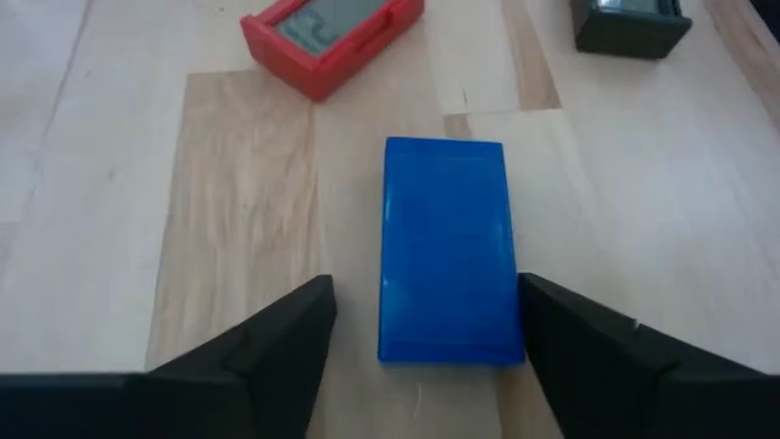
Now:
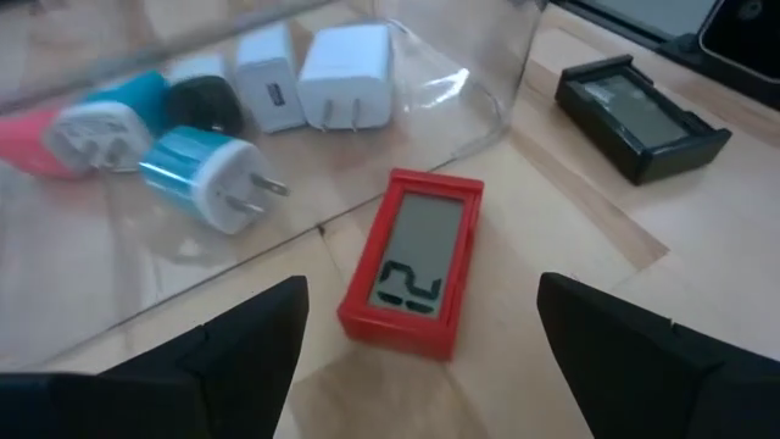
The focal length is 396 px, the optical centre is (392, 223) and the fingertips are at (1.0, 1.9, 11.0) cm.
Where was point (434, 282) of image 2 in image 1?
[334, 36]
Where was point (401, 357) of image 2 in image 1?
[286, 88]
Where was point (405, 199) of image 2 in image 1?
out of view
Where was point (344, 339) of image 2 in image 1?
[252, 59]
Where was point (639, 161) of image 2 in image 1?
[589, 15]
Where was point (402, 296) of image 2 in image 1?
[303, 35]
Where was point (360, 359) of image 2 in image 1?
[256, 76]
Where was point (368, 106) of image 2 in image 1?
out of view
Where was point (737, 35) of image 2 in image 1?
out of view
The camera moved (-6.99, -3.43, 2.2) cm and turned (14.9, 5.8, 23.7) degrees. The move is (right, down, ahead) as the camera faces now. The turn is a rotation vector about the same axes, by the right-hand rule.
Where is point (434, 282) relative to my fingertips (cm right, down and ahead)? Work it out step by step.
In image 1: (334, 36)
Lens distortion: small
Without the rotation = (334, 36) rotated by (-14.9, -5.8, -23.7) degrees = (252, 189)
Shift in x = 252 − 434 = -182 px
Pixels from centre = 252 − 392 = -140 px
Depth = (focal length × move right − pixels from centre × move ahead) / shift = (396 × (-6.99) − (-140) × 2.2) / (-182) = (-2768.04 − (-308)) / (-182) = -2460.04 / (-182) = 13.5 cm
Right of the camera = (x − centre x) × depth / focal length = (434 − 392) × 13.5 / 396 = 1.4 cm
Down from the camera = (y − centre y) × depth / focal length = (282 − 223) × 13.5 / 396 = 2.0 cm
From the fingertips = (right, down, depth) − fingertips = (1.4, 2.0, 13.5) − (1.0, 1.9, 11.0) = (0.4, 0.1, 2.5) cm
Between the fingers? no
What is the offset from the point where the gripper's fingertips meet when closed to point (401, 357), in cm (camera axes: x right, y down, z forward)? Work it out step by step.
In image 1: (286, 88)
Lens distortion: small
Without the rotation = (286, 88) rotated by (-14.9, -5.8, -23.7) degrees = (223, 251)
Shift in x = 223 − 401 = -178 px
Pixels from centre = 223 − 392 = -169 px
Depth = (focal length × move right − pixels from centre × move ahead) / shift = (396 × (-6.99) − (-169) × 2.2) / (-178) = (-2768.04 − (-371.8)) / (-178) = -2396.24 / (-178) = 13.5 cm
Right of the camera = (x − centre x) × depth / focal length = (401 − 392) × 13.5 / 396 = 0.3 cm
Down from the camera = (y − centre y) × depth / focal length = (357 − 223) × 13.5 / 396 = 4.6 cm
From the fingertips = (right, down, depth) − fingertips = (0.3, 4.6, 13.5) − (1.0, 1.9, 11.0) = (-0.7, 2.7, 2.5) cm
Between the fingers? no
